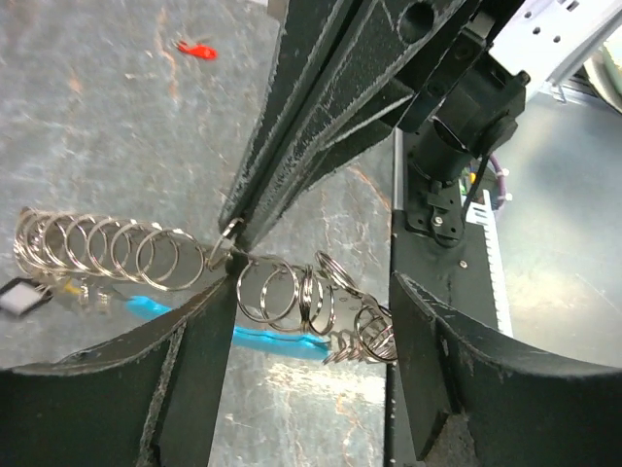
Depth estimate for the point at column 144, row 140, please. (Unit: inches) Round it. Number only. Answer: 15
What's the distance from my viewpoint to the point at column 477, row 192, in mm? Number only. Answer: 479
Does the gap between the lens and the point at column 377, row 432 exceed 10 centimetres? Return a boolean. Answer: True
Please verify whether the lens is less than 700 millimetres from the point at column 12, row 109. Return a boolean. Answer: True
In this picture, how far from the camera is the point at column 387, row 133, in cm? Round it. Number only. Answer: 15
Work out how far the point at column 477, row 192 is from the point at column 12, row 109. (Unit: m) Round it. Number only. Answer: 0.52
